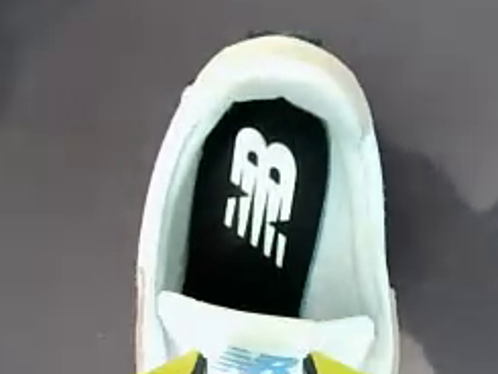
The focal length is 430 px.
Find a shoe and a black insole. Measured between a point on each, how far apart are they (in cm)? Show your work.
Shoe: at (261, 244), depth ≈ 19.0 cm
Black insole: at (261, 175), depth ≈ 18.8 cm
Gap in the image plane ≈ 3.1 cm
Depth gap = 19.0 − 18.8 = 0.2 cm
Distance = √(gap in the image plane² + depth gap²) = √(3.1² + 0.2²) = 3.1 cm
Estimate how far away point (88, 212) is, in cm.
23.0
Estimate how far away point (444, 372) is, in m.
0.241
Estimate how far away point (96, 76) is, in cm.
22.6
